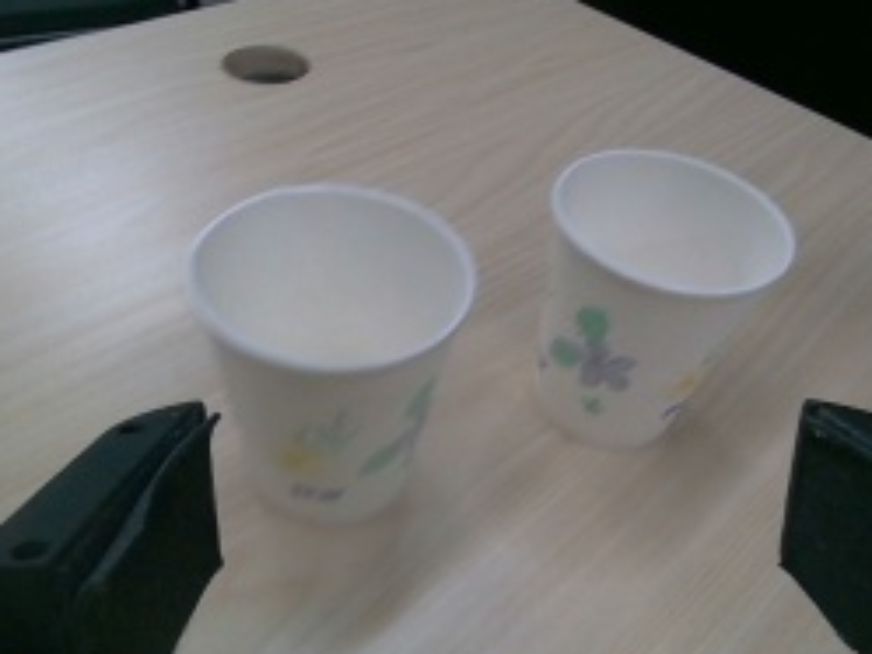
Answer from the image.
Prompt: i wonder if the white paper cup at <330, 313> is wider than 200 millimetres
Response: no

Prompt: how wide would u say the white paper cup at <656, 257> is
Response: I'd put it at 61 millimetres.

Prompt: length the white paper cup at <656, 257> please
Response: Approximately 96 millimetres.

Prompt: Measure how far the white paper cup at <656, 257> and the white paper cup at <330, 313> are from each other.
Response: Close to 114 millimetres.

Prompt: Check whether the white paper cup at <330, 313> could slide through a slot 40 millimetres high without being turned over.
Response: no

